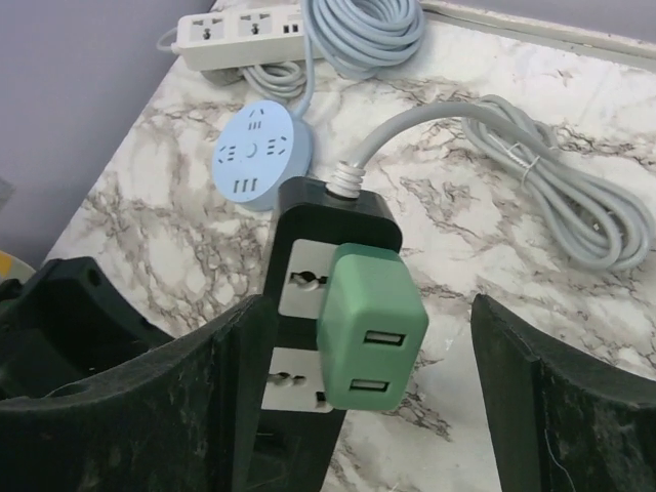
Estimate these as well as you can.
> Quick one: is the socket strip @ (x=238, y=38) leftward of the tool tip?
A) No B) Yes
B
> Tell me the sideways distance I'd have to cover to line up with the mint-green block plug.
right 0.1 cm
> How far ahead of your fingertips is the socket strip @ (x=238, y=38), counting only the way the gripper faces?
A) 66.3 cm B) 117.3 cm C) 21.2 cm D) 37.5 cm
D
> Distance of the mint-green block plug from the lens?
A) 13.7 cm B) 9.7 cm
A
